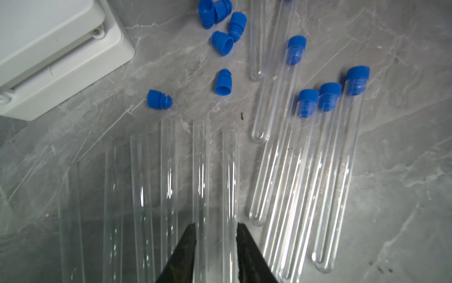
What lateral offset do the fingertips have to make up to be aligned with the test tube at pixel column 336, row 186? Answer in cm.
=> Right by 10.1 cm.
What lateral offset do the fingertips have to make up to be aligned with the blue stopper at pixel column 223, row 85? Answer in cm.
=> Right by 0.4 cm.
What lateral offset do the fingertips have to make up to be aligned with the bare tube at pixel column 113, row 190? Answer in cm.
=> Left by 10.2 cm.
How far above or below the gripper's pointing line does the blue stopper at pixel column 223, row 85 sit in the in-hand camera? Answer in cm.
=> Up by 6.6 cm.
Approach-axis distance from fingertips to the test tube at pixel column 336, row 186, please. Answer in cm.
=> 4.2 cm.
